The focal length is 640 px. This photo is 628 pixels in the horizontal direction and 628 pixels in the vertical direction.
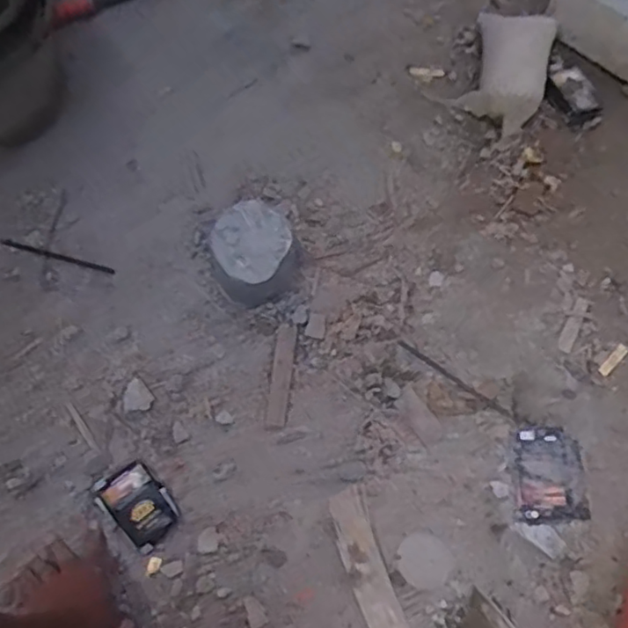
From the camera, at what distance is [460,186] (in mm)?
1021

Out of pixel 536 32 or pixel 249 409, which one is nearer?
pixel 249 409

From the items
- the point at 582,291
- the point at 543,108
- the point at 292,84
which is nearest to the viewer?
the point at 582,291

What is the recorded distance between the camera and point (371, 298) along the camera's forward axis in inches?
36.69

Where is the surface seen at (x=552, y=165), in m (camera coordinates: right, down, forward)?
(0.388, -0.241, 1.036)

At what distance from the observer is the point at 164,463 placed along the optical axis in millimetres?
842

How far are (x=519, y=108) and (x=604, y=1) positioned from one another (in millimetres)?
220

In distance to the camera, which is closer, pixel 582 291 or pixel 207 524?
pixel 207 524

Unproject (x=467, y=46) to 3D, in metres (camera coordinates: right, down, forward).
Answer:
(0.274, -0.478, 1.138)

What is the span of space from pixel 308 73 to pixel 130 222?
0.468 meters

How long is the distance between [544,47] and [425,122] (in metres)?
0.243

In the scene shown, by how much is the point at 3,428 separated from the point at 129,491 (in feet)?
0.656

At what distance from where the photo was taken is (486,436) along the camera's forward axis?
86.0 cm

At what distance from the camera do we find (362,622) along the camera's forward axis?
2.541 feet

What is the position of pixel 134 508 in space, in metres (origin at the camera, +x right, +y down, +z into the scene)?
(-0.226, 0.244, 0.800)

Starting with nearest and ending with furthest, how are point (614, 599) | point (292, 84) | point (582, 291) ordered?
point (614, 599)
point (582, 291)
point (292, 84)

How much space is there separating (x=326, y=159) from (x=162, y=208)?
0.273m

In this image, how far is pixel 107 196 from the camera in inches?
39.96

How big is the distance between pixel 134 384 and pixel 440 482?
43.0cm

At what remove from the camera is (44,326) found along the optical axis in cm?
91.6

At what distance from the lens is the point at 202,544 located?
80.7cm

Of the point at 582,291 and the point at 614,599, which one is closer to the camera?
the point at 614,599

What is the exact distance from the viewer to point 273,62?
45.16 inches
